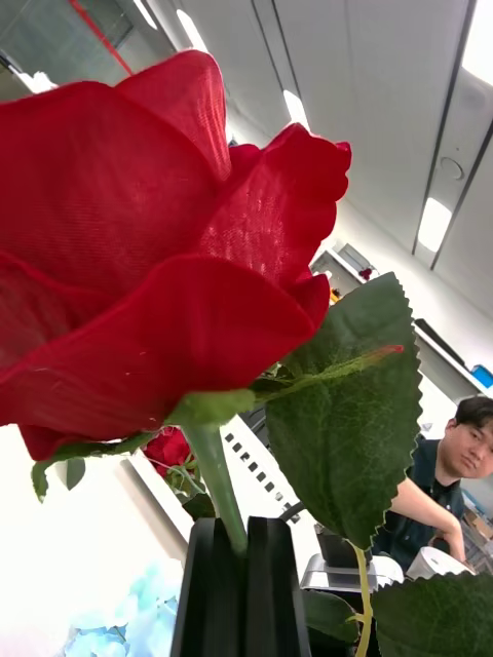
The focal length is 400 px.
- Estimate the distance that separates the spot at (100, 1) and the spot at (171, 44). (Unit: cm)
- 97.1 centimeters
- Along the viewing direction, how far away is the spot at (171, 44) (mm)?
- 5428 millimeters
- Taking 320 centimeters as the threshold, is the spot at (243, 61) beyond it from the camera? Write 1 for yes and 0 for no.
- 1
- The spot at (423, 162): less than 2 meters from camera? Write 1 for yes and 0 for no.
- 0
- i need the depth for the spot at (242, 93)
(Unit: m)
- 5.393 meters
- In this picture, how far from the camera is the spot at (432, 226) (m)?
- 4.394 meters
